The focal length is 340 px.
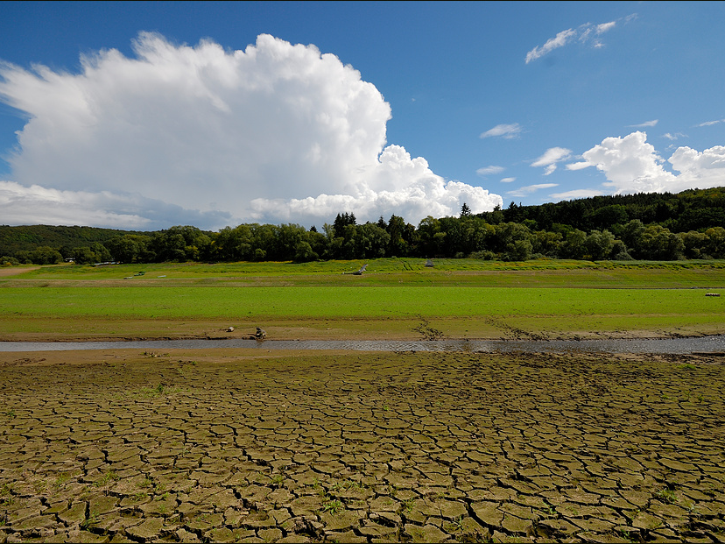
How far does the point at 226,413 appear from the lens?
392 inches

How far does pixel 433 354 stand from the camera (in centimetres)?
1745

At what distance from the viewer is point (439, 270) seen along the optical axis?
64.9 m

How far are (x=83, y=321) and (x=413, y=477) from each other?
2982 cm

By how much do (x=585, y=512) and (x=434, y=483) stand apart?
104 inches

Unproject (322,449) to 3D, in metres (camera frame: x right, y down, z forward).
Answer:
(-0.93, 4.16, 7.91)

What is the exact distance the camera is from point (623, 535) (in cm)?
556

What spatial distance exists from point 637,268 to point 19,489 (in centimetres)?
7794

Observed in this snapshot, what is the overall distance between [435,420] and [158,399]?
8950mm

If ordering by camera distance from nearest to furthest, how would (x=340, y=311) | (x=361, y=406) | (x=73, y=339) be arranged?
(x=361, y=406) < (x=73, y=339) < (x=340, y=311)

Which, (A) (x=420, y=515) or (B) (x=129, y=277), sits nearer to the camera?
(A) (x=420, y=515)

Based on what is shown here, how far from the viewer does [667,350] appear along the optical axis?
1838 cm

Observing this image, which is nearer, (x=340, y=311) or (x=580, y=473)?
(x=580, y=473)

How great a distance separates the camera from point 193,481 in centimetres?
679

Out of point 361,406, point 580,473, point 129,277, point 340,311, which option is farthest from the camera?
point 129,277

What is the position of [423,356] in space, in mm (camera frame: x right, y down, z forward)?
(3042, 4278, 16910)

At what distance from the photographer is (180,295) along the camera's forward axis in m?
39.9

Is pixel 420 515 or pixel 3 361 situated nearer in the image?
pixel 420 515

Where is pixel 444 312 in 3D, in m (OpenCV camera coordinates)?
(6.97, 3.49, 28.80)

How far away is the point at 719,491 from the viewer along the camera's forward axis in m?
6.64

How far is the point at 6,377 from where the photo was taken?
13832 mm

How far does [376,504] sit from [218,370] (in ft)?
35.6

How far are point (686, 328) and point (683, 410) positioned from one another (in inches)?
712
